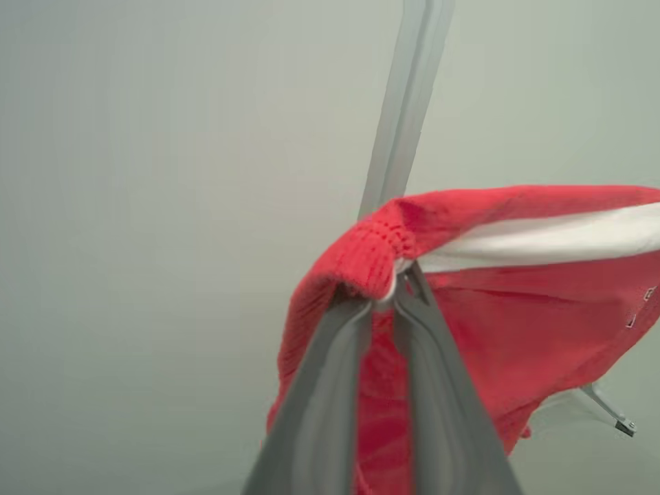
Query: please estimate depth for pixel [64, 180]
Result: I'd say 34.6 centimetres.
Query: Report the depth value at pixel [14, 448].
Result: I'd say 43.6 centimetres.
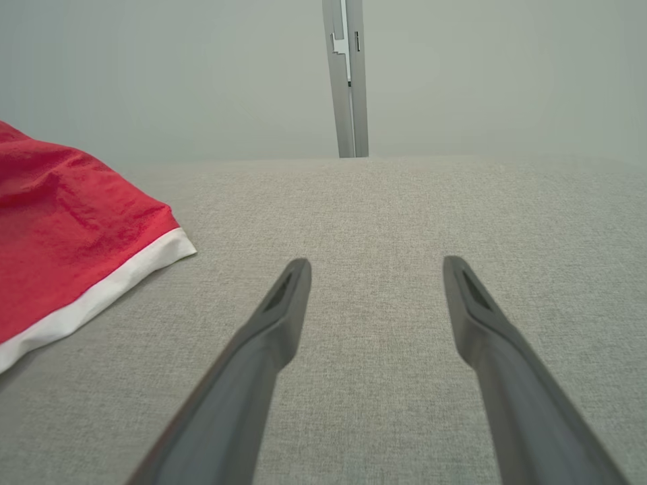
Query: please estimate depth for pixel [516, 110]
Result: I'd say 67.9 centimetres.
Query: Report the depth value at pixel [127, 419].
Result: I'd say 20.0 centimetres.
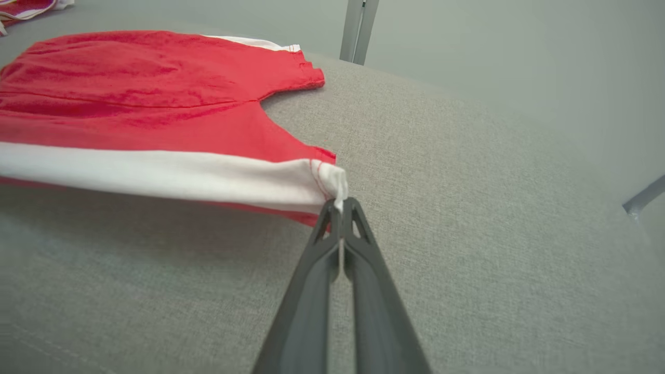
Query: please estimate depth for pixel [462, 190]
Result: I'd say 24.4 centimetres.
Query: Report the depth value at pixel [195, 142].
Result: I'd say 20.4 centimetres.
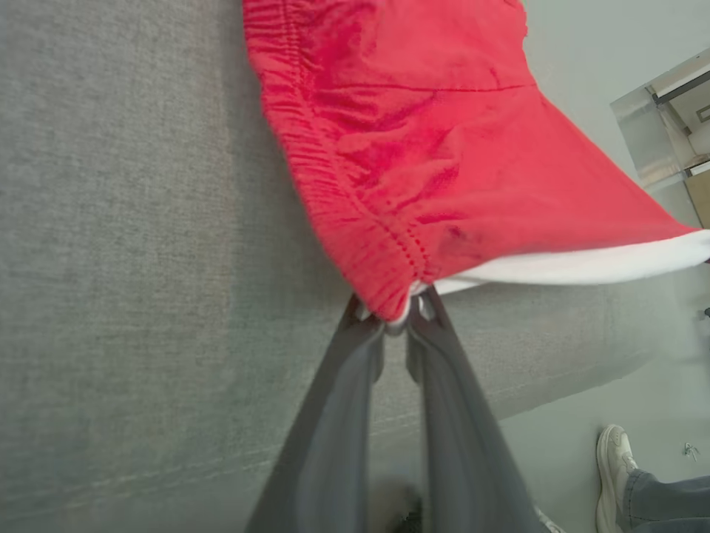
Query: please estimate depth for pixel [411, 114]
Result: I'd say 17.5 centimetres.
Query: Report the depth value at pixel [69, 478].
Result: I'd say 10.5 centimetres.
